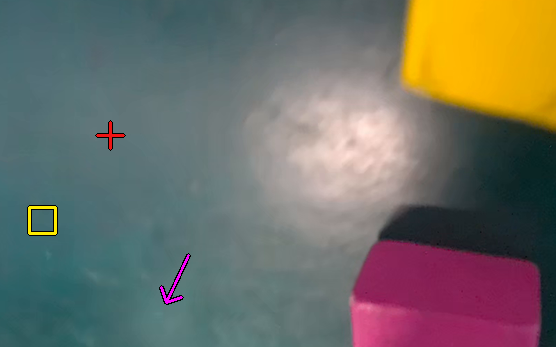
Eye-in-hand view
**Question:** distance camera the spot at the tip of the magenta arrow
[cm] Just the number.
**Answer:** 11.7

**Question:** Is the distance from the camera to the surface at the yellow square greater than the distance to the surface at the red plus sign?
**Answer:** Yes.

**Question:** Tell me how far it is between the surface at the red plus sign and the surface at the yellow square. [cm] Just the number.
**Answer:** 3.2

